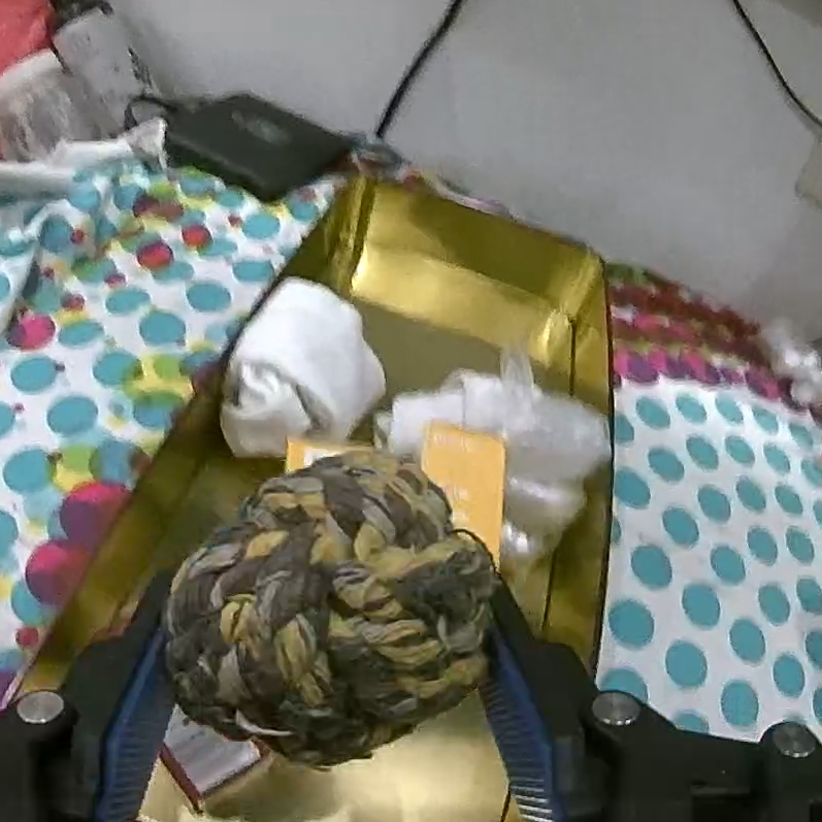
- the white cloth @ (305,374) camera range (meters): 0.226
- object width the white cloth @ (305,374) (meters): 0.054
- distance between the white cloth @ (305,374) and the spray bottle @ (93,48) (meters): 0.364
